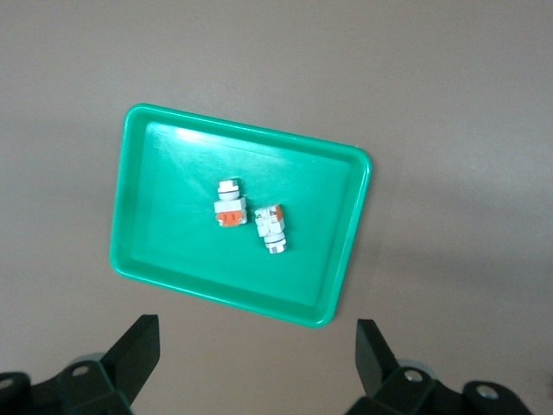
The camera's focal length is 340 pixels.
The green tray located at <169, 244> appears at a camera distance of 50.4 cm.
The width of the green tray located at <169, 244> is 33.7 cm.
